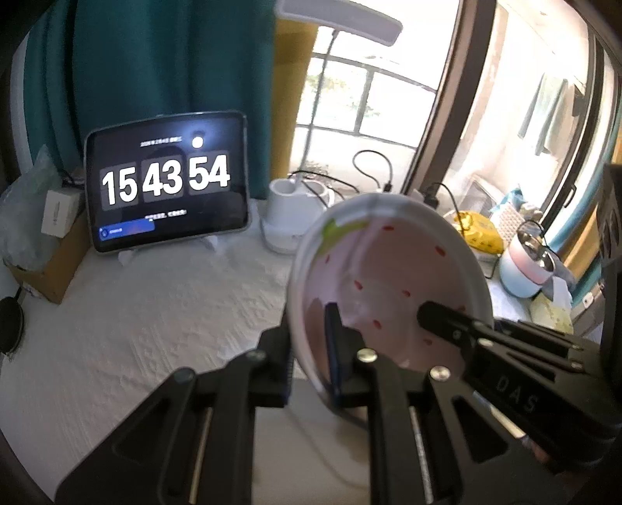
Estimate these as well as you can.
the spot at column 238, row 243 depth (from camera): 33.0 centimeters
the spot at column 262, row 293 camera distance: 27.9 centimeters
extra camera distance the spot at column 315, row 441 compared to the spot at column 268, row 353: 8.5 centimeters
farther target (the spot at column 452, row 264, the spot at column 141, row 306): The spot at column 141, row 306
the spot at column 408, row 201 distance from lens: 12.3 centimeters
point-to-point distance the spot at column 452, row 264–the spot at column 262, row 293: 21.3 centimeters
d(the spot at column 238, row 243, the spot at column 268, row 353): 26.9 centimeters
